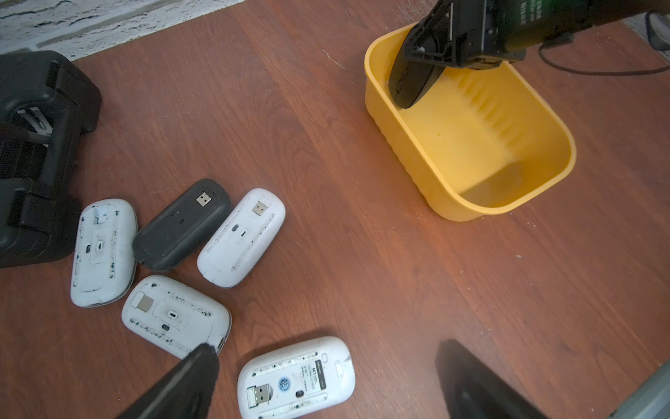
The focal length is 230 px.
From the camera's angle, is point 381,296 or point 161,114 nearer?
point 381,296

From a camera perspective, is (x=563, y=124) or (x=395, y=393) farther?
(x=563, y=124)

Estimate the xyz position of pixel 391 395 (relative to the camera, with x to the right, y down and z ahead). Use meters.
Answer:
(0.062, 0.172, 0.238)

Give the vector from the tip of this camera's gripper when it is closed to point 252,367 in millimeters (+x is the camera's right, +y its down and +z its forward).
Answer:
(-76, 87, 130)

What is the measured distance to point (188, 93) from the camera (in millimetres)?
349

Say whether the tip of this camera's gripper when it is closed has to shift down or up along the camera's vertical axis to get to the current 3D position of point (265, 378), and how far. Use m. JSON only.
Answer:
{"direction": "down", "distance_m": 0.094}

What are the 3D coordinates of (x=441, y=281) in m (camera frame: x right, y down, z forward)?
(0.129, 0.073, 0.273)

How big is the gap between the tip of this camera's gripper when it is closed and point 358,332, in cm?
17.7

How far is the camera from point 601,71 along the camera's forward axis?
1.211ft

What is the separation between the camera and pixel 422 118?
0.337 meters

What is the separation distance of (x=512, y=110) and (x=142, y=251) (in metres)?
0.466

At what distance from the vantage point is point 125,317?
0.769 feet

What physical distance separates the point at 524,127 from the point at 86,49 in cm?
65.6

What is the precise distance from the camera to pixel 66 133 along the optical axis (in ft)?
0.898

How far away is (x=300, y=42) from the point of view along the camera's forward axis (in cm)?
38.5

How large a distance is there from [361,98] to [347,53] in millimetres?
88

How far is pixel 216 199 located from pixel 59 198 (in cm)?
16.6

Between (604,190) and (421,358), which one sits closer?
(421,358)

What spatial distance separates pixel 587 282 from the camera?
277mm

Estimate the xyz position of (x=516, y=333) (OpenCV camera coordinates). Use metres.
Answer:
(0.205, 0.124, 0.258)

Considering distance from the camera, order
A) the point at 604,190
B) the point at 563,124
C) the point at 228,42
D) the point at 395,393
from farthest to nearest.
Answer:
the point at 228,42 > the point at 604,190 > the point at 563,124 > the point at 395,393

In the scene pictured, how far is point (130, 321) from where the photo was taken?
0.760ft

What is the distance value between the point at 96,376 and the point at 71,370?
0.027 m

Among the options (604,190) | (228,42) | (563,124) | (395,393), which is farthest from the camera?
(228,42)

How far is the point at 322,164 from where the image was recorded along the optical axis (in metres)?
0.316

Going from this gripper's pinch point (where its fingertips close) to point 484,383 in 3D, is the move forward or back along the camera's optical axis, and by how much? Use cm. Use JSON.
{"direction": "back", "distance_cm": 2.4}

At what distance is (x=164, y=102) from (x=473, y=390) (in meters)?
0.444
